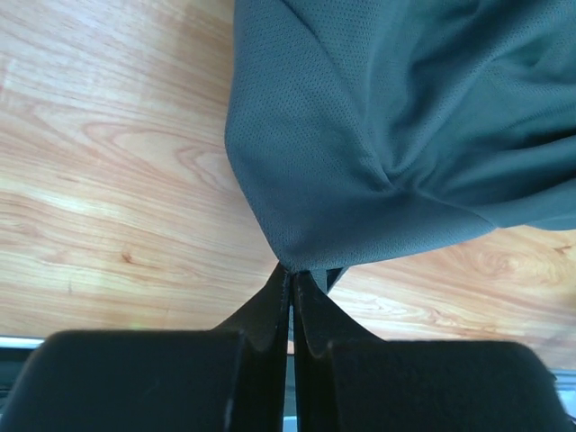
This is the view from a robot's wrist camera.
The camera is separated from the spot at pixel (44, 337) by 23.8 centimetres.
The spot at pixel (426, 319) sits 36.4 centimetres from the camera.
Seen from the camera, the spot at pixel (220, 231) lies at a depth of 21.9 centimetres.
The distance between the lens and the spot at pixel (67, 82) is 14.6 centimetres.
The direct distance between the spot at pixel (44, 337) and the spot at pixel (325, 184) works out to 22.3 centimetres.
